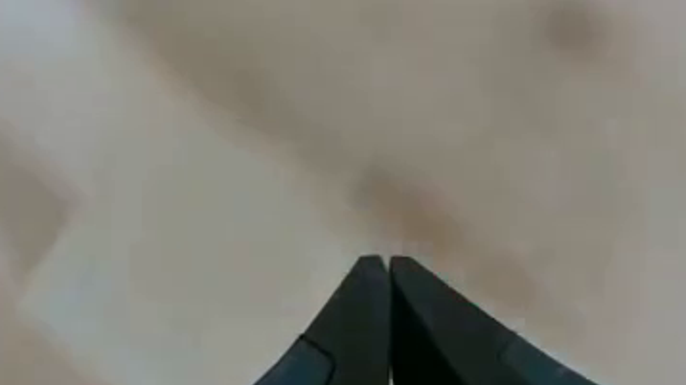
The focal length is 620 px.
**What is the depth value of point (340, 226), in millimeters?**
185 millimeters

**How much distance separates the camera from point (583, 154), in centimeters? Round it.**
17 centimeters

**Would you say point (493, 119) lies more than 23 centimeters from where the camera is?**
no

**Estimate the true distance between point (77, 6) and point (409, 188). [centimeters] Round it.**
12 centimeters

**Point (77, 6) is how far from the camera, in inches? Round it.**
8 inches

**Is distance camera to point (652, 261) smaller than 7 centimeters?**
no

